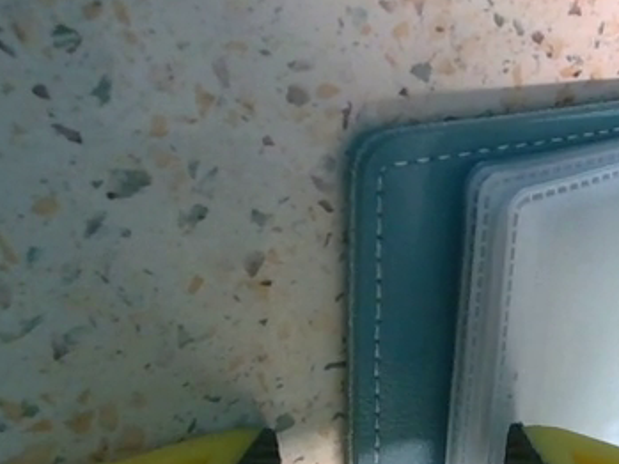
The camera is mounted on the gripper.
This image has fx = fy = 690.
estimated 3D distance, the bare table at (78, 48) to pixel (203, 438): 2 in.
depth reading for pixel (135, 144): 3 in.
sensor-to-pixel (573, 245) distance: 3 in.
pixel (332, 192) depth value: 3 in.
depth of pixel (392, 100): 3 in.
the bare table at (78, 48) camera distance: 3 in.
